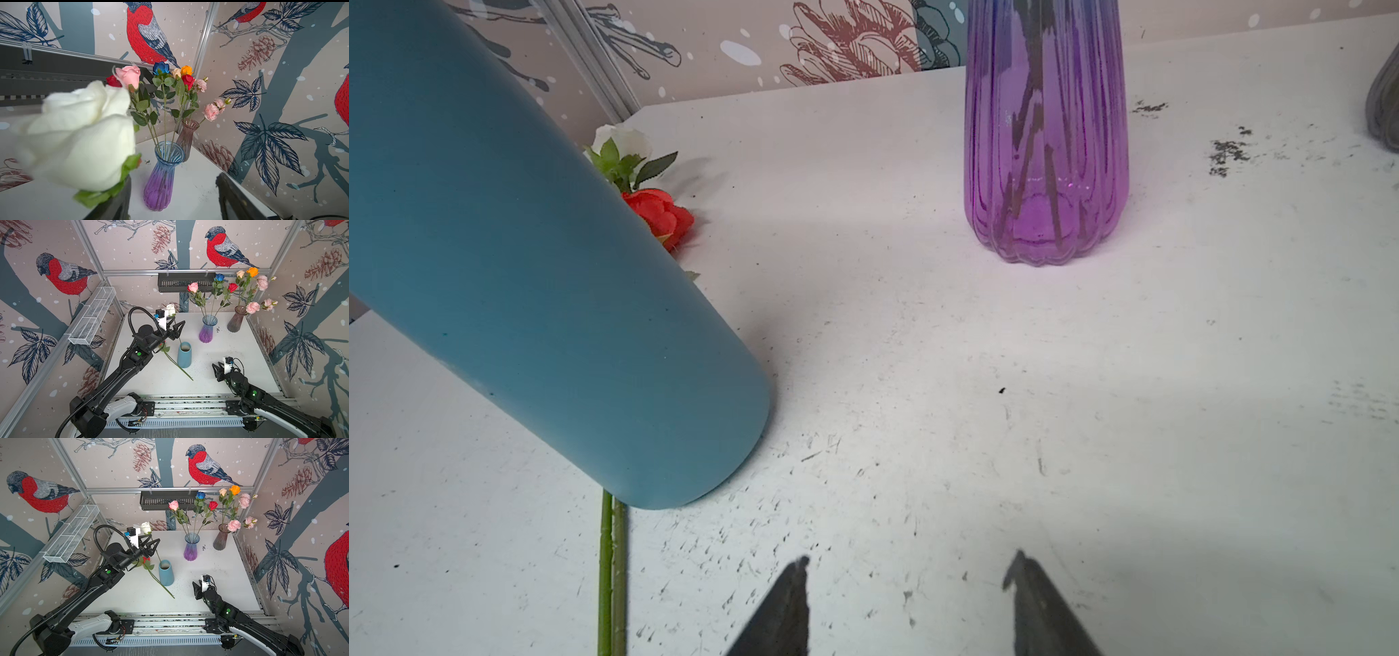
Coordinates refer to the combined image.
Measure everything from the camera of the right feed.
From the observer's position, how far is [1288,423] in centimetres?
18.9

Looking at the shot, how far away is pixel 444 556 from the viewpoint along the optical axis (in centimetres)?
28.7

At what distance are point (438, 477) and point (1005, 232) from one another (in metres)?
0.409

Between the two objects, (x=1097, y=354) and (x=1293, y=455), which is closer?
(x=1293, y=455)

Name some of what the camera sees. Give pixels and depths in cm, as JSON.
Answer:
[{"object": "matte blue vase", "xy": [497, 239], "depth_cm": 16.0}, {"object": "red flower", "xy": [663, 217], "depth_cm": 41.4}]

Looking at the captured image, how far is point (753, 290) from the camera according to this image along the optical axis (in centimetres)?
37.2

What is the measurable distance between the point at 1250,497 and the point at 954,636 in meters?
0.133

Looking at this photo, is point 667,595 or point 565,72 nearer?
point 667,595

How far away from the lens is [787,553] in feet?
0.734

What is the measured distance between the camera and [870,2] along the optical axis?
0.568 meters

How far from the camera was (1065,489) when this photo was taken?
202 millimetres

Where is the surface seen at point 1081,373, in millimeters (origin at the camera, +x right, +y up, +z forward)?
(113, -23, 236)

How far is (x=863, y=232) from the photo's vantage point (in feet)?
1.252

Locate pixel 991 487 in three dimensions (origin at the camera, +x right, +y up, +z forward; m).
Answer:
(0.056, -0.070, 0.213)

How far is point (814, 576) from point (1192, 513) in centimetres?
16.5

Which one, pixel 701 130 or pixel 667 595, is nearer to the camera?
pixel 667 595

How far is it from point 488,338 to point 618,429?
0.059m

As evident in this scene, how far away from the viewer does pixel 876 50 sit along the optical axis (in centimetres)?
60.5
